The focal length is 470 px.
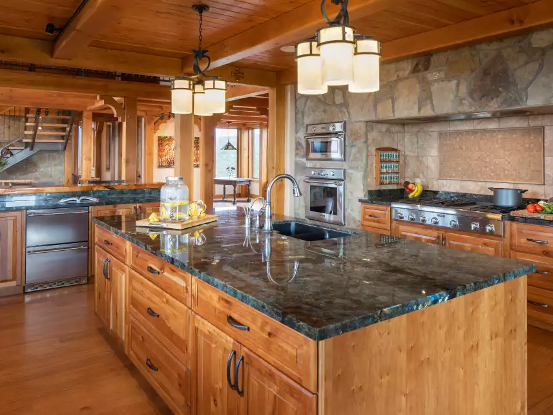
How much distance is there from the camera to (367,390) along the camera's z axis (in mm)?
1426

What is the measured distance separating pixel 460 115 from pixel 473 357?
3.03 m

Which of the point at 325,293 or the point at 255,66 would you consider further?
the point at 255,66

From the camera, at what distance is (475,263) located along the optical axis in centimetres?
199

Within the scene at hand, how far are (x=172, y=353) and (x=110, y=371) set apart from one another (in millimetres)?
940

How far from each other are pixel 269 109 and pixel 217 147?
9.22m

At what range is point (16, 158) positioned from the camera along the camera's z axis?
11.5 m

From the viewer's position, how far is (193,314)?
81.3 inches

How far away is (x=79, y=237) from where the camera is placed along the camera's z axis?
492 centimetres

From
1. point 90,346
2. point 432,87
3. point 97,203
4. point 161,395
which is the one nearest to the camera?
point 161,395

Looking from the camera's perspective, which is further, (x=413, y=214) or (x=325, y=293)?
(x=413, y=214)

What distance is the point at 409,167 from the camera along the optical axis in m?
5.42

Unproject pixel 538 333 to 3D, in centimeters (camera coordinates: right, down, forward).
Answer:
(206, 99, 362)

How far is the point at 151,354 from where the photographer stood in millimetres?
2573

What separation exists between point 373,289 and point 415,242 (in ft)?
3.25

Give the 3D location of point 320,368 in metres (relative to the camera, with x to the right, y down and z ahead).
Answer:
(0.12, 0.45, 1.30)

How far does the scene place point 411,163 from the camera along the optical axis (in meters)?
5.39

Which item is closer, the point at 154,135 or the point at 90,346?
the point at 90,346

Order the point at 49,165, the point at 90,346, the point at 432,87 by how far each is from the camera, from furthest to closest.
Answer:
the point at 49,165
the point at 432,87
the point at 90,346

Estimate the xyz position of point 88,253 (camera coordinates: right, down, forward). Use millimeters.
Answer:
(-1993, 482, 4995)

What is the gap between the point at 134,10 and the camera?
368cm

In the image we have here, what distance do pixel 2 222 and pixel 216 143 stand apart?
11121mm

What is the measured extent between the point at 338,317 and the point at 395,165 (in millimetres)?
4270
